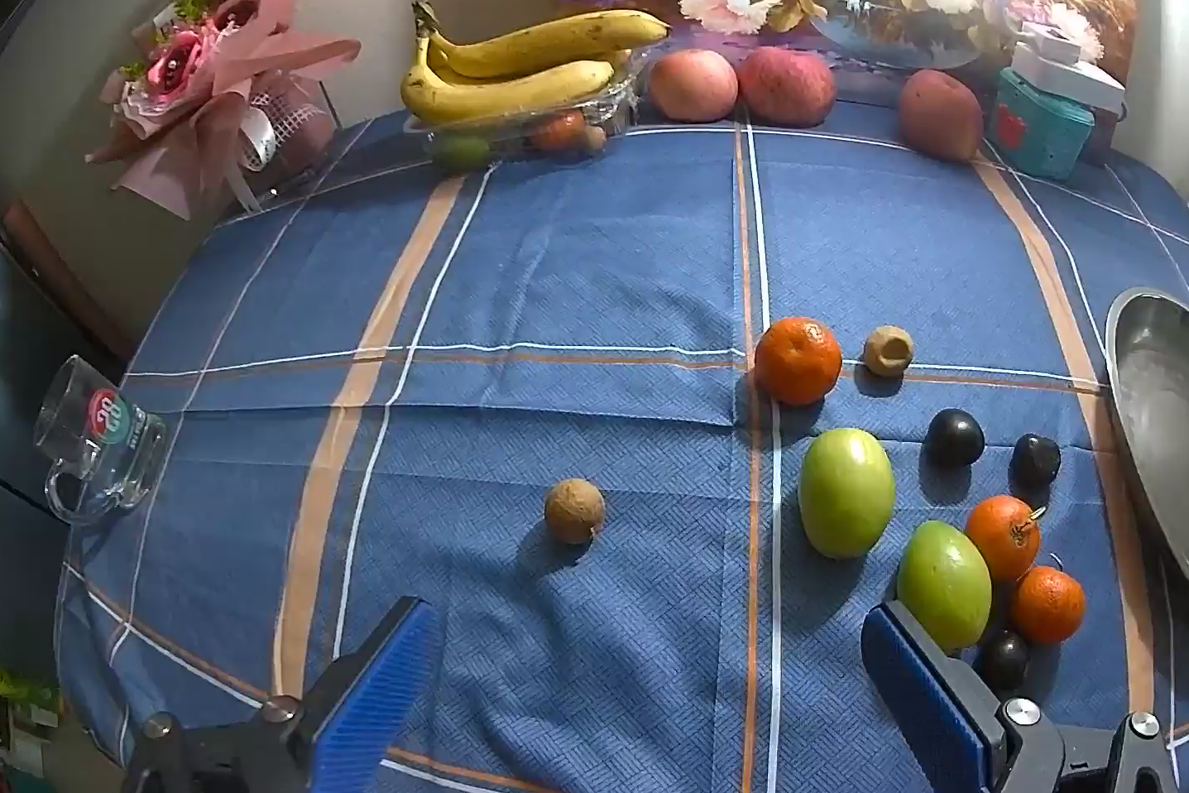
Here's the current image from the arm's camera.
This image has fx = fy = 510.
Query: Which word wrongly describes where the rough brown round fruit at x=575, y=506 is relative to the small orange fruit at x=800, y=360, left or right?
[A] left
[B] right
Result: B
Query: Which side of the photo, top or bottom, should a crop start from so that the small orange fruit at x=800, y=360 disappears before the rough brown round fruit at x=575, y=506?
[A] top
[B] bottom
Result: A
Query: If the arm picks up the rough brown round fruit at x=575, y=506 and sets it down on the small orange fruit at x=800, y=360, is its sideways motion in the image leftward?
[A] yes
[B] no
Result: B
